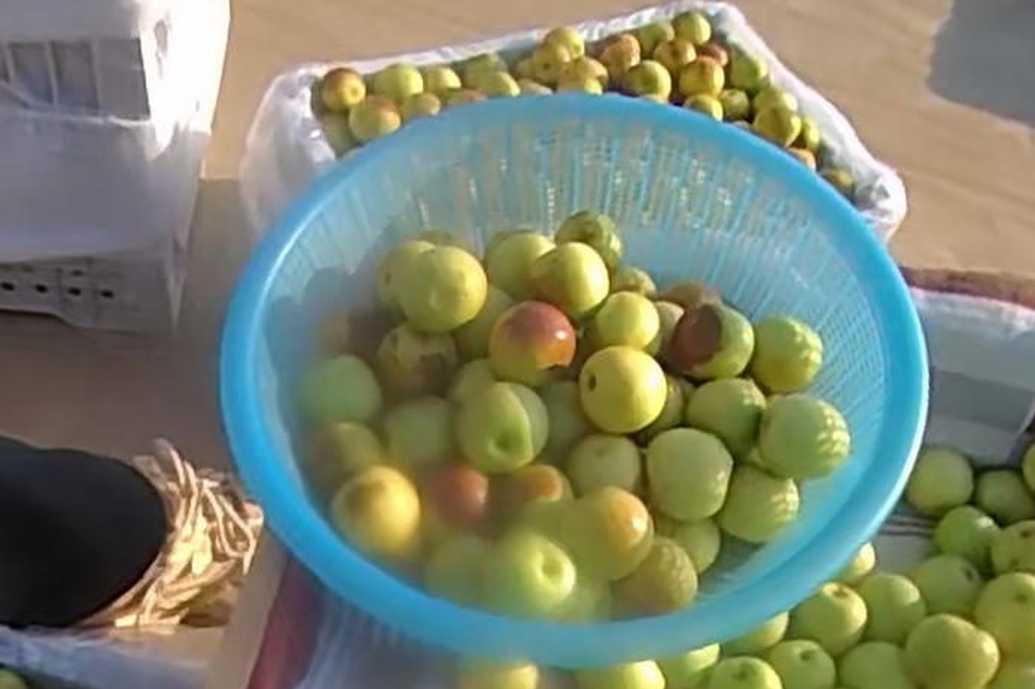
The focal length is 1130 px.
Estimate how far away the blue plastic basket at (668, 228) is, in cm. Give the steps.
Opposite edges: (219, 378), (927, 378)
Real span ~ 29.6 cm
Apparent span = 927 - 219 = 708 px
Distance from the camera = focal length * real span / apparent span = 1130 * 29.6 / 708 = 47.2 cm
